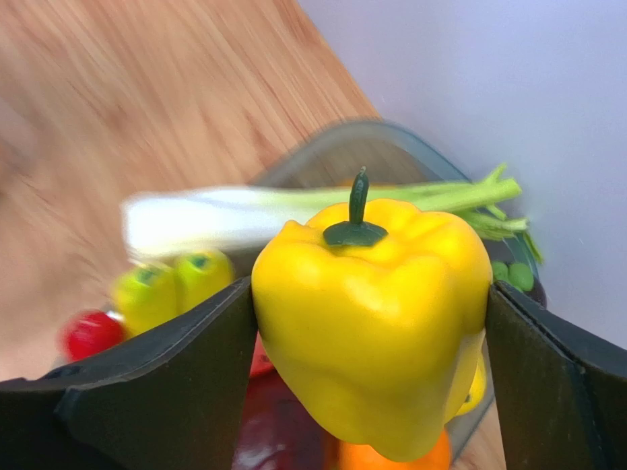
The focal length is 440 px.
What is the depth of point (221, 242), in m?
0.268
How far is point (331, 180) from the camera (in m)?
0.392
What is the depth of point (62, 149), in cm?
38.2
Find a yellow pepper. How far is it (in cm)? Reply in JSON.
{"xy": [372, 281], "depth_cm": 11.6}
